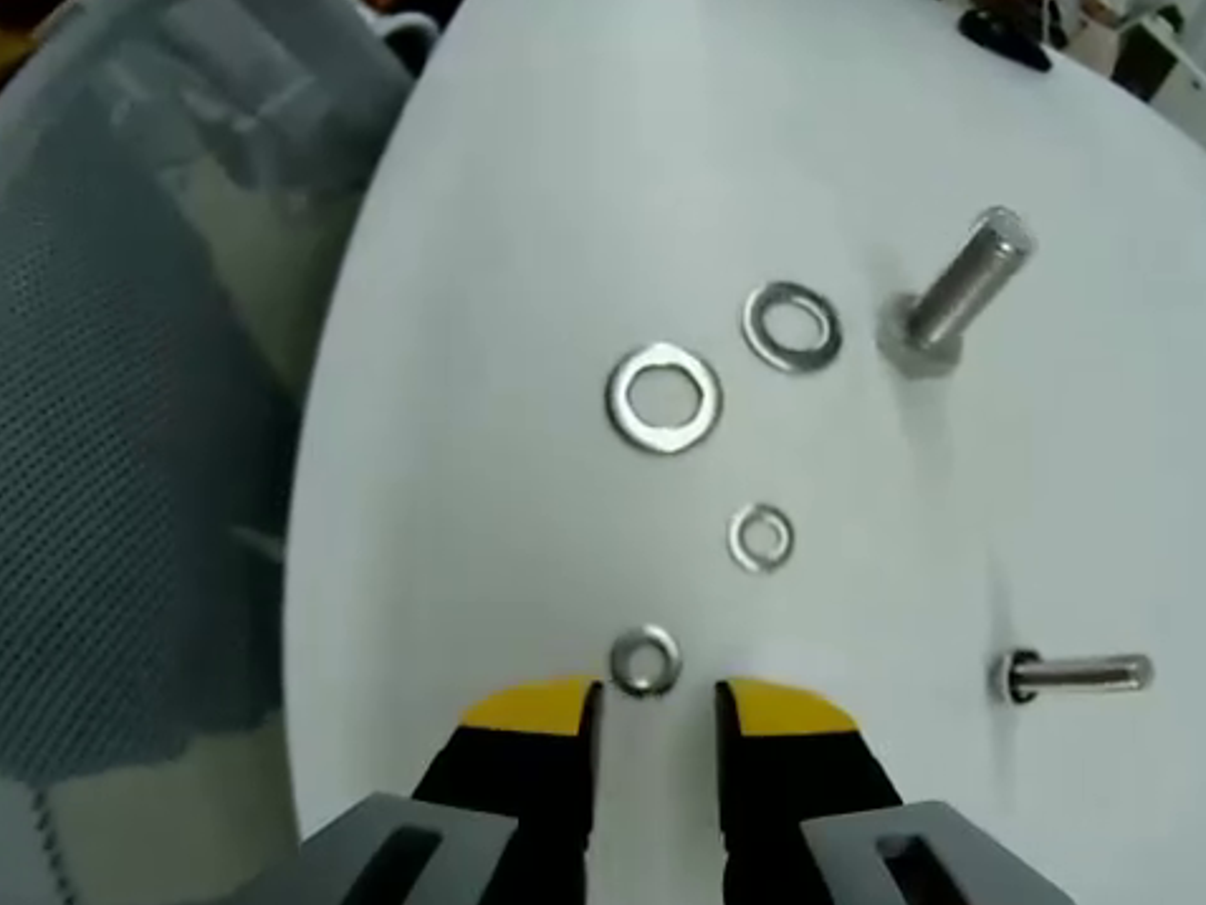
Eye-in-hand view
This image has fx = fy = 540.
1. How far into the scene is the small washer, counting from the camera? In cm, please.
Approximately 13.4 centimeters.
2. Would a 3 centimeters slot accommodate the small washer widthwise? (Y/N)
Y.
